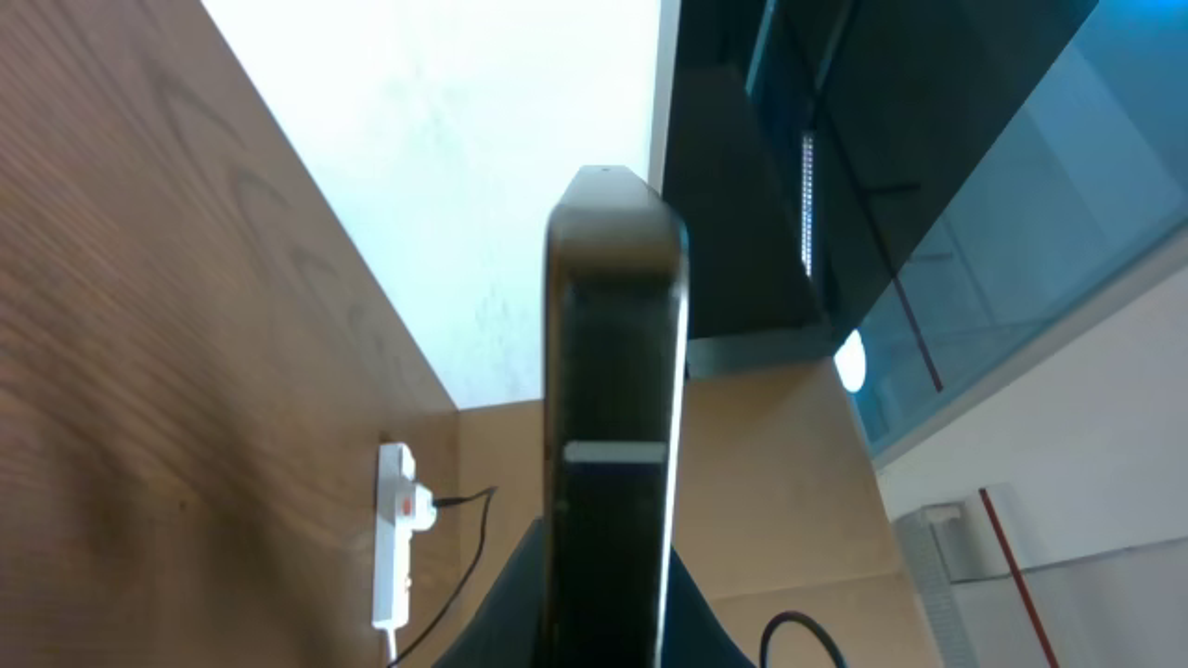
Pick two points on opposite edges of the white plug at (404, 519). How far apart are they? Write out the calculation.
Physical size ≈ 20.2 cm
Endpoints: (402, 626), (407, 446)
Size in the image = √((407 - 402)² + (626 - 446)²) = 180 px
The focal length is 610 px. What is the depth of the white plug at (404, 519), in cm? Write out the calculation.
Distance from the camera = focal length · physical size / size in the image = 610 · 20.2 / 180 = 68.5 cm
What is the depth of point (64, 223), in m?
0.30
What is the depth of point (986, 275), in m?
2.39
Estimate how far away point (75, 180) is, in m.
0.31
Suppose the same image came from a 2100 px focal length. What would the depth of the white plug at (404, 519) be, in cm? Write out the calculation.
Distance from the camera = focal length · physical size / size in the image = 2100 · 20.2 / 180 = 235.7 cm
